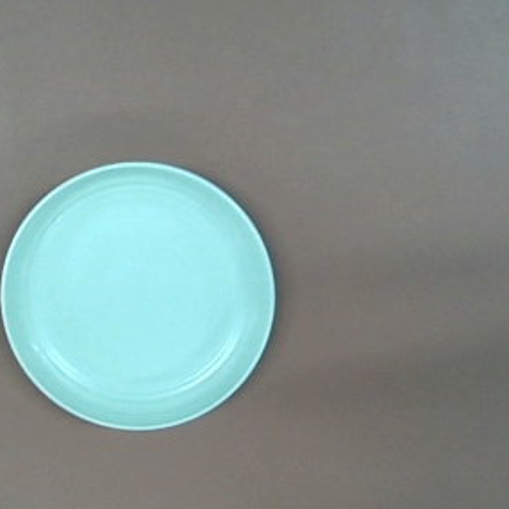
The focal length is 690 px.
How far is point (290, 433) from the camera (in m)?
0.56
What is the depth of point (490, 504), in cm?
57.9
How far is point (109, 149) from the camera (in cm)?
49.8
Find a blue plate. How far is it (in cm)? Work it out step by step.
Pixel: (138, 288)
Edges: (42, 200), (233, 391)
Size in the image = √((233 - 42)² + (391 - 200)²) = 270 px
Actual size ≈ 19.7 cm
Distance from the camera = focal length × actual size / size in the image = 690 × 19.7 / 270 = 50.3 cm
